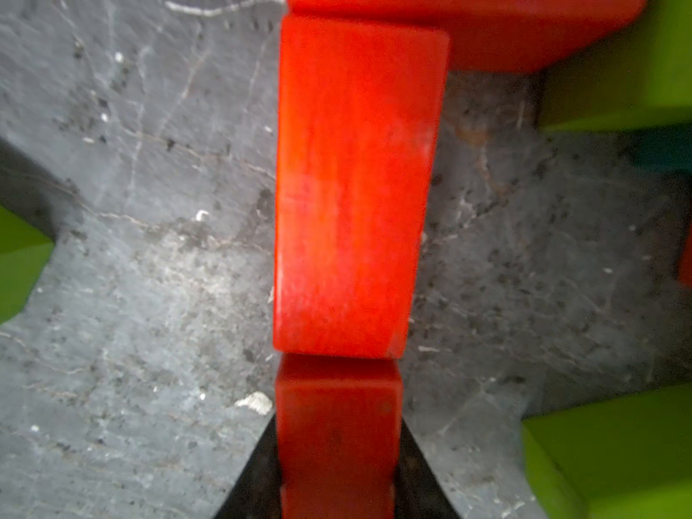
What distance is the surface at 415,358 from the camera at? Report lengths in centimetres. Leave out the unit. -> 9.7
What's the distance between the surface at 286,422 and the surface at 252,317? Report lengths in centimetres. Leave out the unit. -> 3.5
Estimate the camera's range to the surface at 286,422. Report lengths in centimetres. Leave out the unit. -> 6.7
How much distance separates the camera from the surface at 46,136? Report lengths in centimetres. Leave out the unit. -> 7.8
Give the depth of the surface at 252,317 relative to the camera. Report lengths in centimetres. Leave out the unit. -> 9.3
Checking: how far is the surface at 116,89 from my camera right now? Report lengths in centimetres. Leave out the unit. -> 7.6
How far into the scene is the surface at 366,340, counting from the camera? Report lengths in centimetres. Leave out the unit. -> 6.2
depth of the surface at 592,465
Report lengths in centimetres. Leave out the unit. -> 8.5
